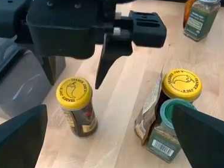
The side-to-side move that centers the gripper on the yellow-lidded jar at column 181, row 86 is 4.2 inches to the right.
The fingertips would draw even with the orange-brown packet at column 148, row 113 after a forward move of 5.2 inches.
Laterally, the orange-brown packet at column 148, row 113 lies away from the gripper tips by 2.6 inches to the right.
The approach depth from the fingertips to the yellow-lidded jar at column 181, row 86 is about 5.3 inches.
